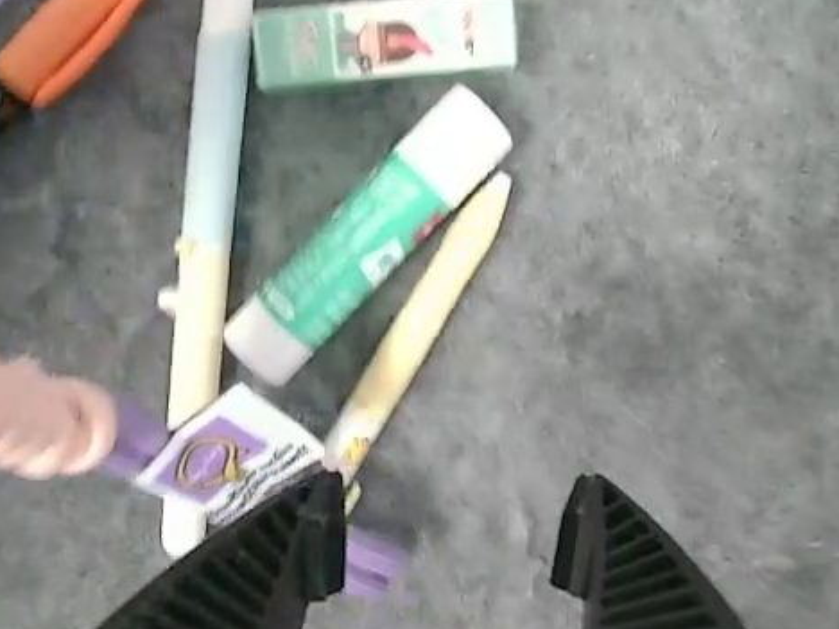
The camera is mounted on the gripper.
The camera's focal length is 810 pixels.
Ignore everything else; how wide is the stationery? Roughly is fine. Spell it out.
Two centimetres
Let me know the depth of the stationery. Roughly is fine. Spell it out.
Nineteen centimetres
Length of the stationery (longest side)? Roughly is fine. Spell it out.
Eight centimetres
